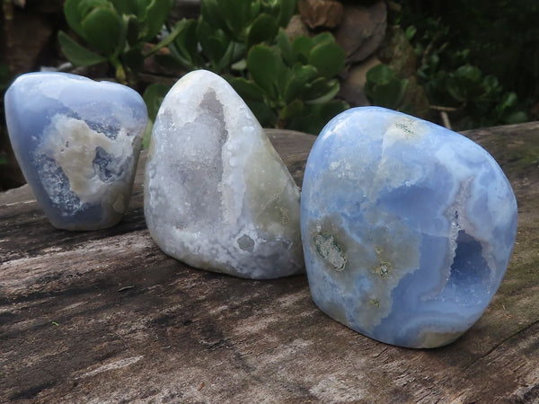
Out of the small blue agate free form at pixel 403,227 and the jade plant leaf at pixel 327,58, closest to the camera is the small blue agate free form.
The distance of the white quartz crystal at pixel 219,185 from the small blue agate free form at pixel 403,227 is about 83 millimetres.
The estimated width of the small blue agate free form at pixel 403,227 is 82 millimetres.
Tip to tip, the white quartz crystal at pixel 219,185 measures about 89 millimetres.
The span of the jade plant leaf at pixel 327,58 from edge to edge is 21 millimetres.
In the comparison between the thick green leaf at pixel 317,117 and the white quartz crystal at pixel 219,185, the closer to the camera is the white quartz crystal.
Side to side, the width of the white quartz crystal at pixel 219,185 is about 61 millimetres.
